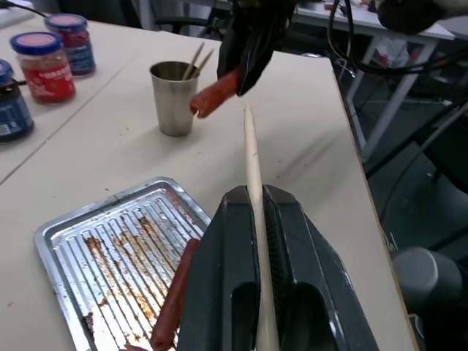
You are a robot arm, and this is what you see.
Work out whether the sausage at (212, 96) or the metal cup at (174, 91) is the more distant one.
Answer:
Looks like the metal cup.
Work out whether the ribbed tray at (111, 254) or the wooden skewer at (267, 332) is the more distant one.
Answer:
Looks like the ribbed tray.
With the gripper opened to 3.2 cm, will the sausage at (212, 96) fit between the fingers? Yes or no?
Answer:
Yes
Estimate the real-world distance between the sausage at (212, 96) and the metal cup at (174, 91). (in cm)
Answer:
About 17 cm apart.
